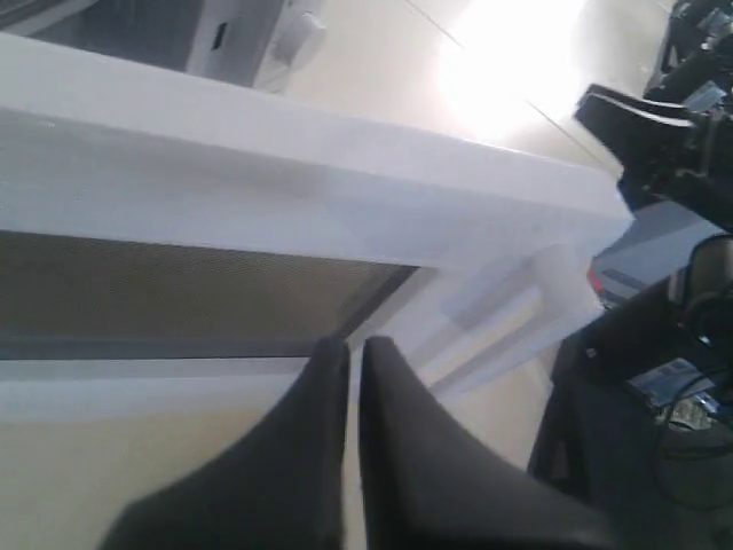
Tell which is farther away: pixel (709,433) or pixel (379,81).
=> pixel (379,81)
What's the depth to pixel (664,42), in millimetres?
=> about 1300 millimeters
quick check: pixel (299,531) or pixel (345,45) closer to cam?
=> pixel (299,531)
